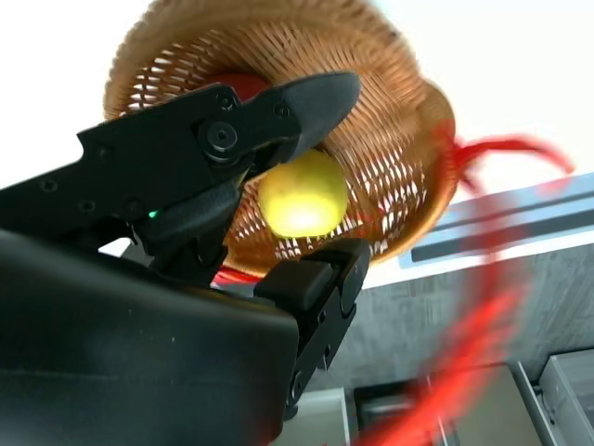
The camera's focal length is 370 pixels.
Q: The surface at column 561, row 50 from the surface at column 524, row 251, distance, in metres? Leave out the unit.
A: 0.237
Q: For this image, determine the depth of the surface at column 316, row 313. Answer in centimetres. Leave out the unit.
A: 11.6
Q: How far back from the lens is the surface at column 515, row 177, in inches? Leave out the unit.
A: 12.4
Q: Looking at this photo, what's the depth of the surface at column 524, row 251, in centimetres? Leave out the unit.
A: 40.4
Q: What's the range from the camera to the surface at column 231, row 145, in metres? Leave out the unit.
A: 0.082
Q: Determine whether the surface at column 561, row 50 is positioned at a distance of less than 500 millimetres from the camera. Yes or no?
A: yes
